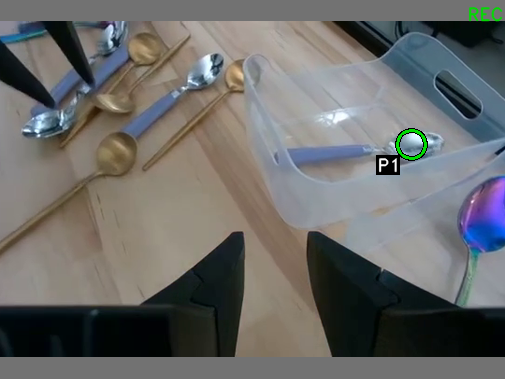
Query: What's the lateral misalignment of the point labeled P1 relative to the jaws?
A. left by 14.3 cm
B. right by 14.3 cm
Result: B.
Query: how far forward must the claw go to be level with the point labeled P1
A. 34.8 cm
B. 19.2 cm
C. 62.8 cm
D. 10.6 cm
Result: B.
